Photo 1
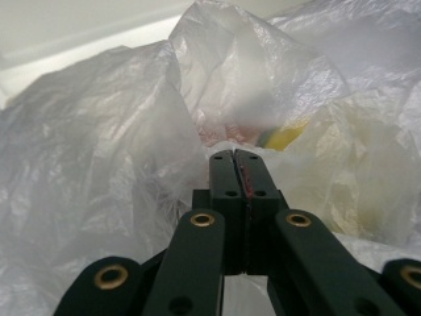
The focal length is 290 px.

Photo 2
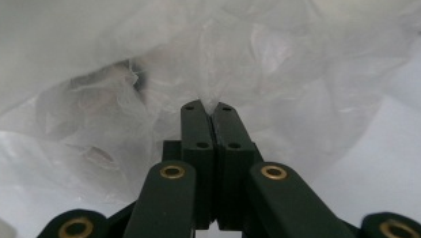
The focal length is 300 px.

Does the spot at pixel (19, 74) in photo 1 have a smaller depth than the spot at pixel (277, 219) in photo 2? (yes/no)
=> No
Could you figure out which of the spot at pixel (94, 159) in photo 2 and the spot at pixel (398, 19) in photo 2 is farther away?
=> spot at pixel (398, 19) in photo 2
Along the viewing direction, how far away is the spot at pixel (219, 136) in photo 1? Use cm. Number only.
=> 19.3
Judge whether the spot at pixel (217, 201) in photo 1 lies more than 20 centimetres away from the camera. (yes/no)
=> No
